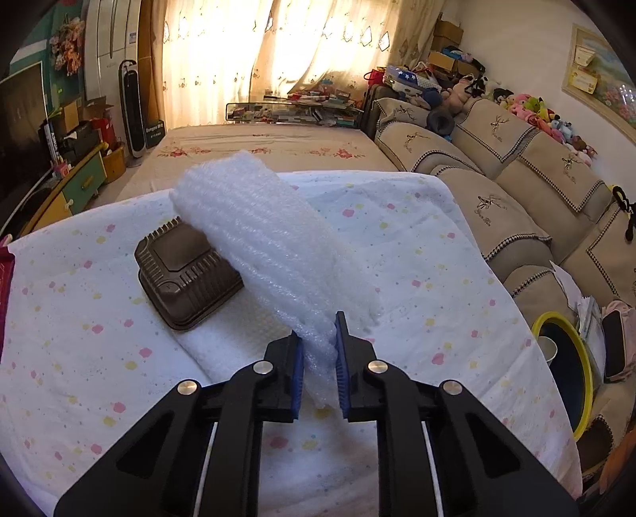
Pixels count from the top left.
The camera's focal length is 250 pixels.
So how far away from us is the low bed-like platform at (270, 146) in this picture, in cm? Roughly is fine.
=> 152cm
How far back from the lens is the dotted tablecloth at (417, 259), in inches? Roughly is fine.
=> 8in
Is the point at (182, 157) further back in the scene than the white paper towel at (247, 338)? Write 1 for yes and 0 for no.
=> 1
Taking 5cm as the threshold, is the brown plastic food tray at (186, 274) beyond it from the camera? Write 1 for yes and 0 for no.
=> 1
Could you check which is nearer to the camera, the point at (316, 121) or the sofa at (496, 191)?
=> the sofa at (496, 191)
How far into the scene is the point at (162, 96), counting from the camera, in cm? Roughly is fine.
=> 162cm
